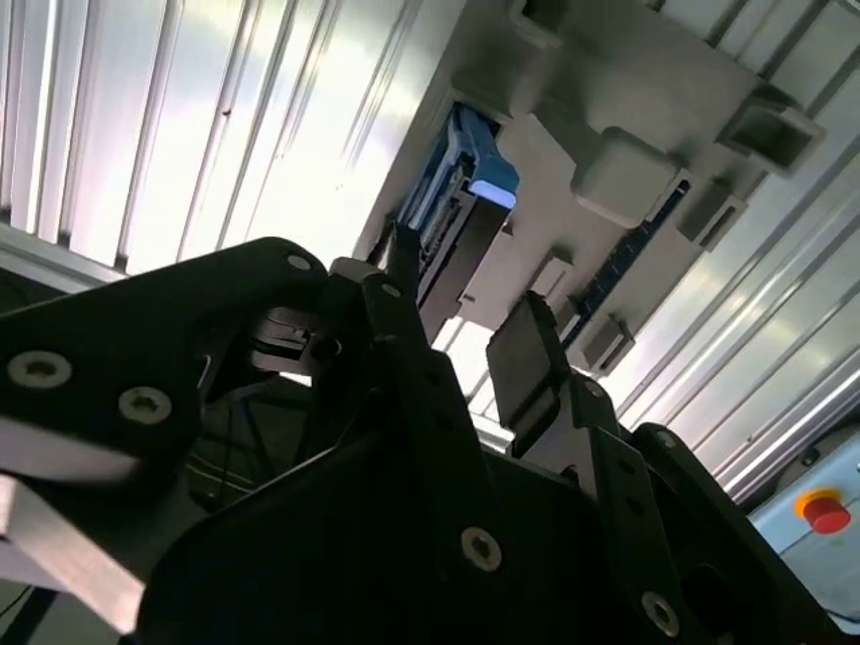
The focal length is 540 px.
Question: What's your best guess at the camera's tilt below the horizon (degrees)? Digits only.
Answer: 59

